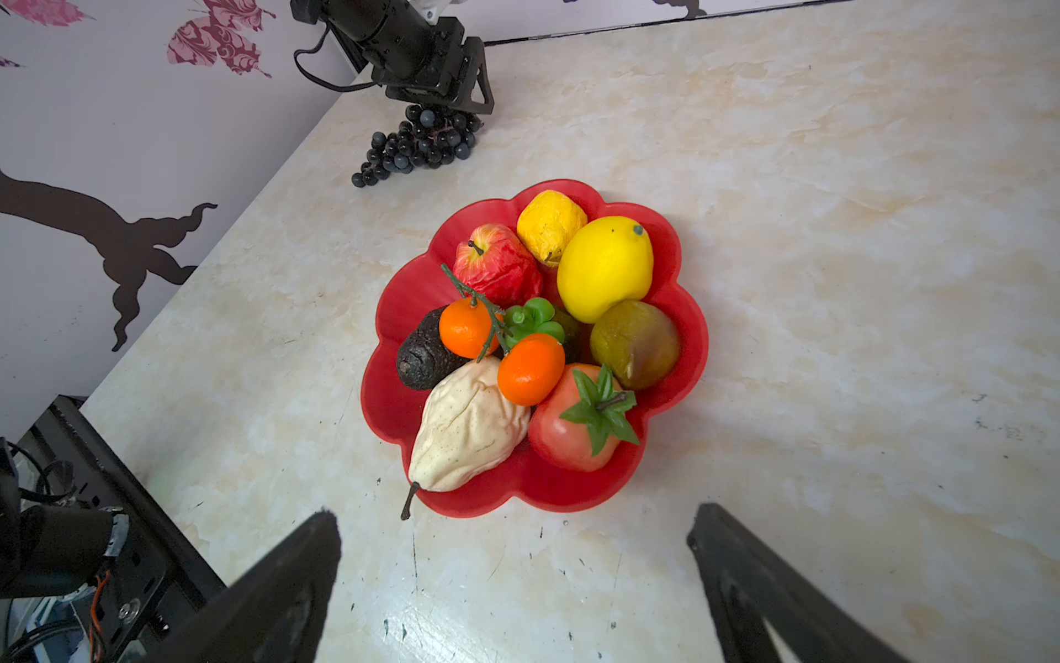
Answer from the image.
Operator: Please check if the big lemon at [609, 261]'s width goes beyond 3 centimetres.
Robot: yes
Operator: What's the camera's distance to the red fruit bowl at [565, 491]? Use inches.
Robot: Its depth is about 8.4 inches.
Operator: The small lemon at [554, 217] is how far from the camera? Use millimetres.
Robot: About 288 millimetres.
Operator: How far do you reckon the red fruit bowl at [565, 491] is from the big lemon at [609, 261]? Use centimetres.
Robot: It comes to 13.3 centimetres.
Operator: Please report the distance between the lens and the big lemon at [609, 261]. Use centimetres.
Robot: Roughly 23.7 centimetres from the viewpoint.
